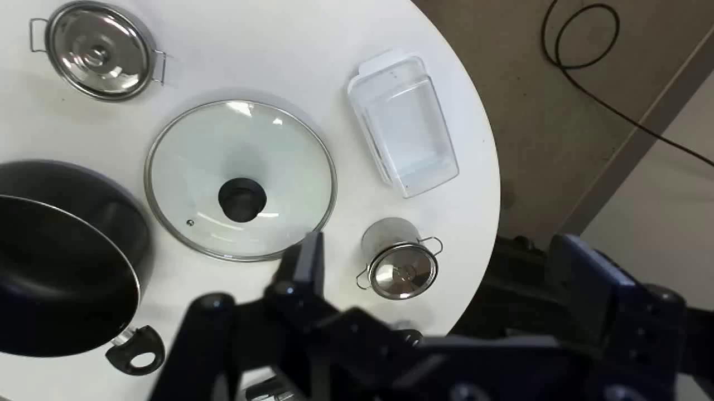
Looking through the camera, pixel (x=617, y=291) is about 124 mm away.
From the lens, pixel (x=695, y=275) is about 1234 mm away.
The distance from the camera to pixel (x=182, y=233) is 559 mm.
